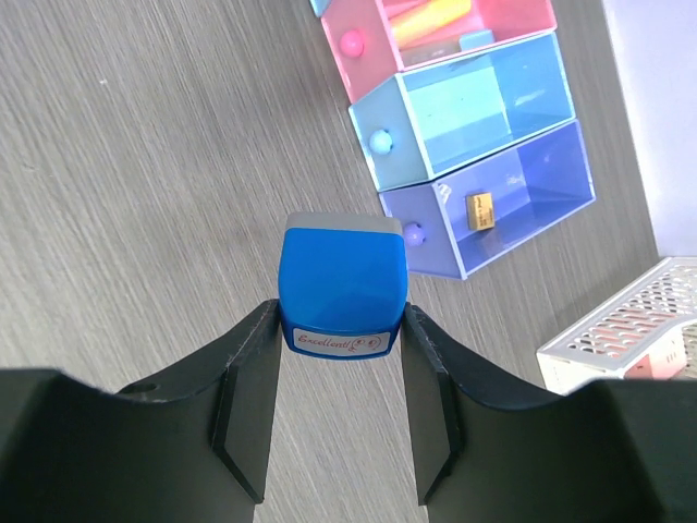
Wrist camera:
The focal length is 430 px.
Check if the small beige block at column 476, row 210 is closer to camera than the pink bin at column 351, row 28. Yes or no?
no
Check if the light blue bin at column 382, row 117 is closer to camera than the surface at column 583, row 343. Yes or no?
yes
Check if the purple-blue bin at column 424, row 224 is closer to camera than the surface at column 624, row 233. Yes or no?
yes
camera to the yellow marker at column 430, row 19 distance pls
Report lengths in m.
It's roughly 0.356 metres from the lens.
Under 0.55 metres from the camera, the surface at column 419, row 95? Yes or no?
yes
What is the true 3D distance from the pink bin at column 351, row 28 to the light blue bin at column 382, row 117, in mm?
About 68 millimetres apart.
